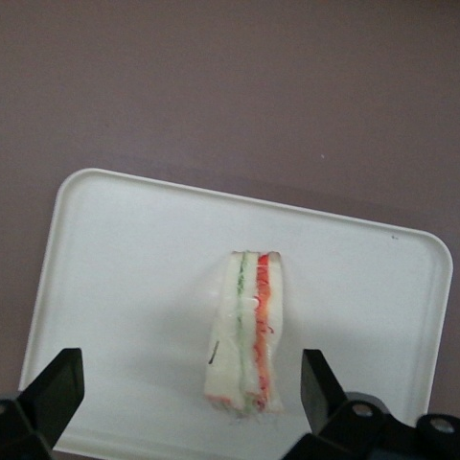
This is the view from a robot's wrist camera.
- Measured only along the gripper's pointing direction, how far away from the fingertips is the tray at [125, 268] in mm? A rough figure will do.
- I'd say 193 mm.
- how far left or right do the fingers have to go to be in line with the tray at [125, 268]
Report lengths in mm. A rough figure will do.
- Probably 81 mm to the left.
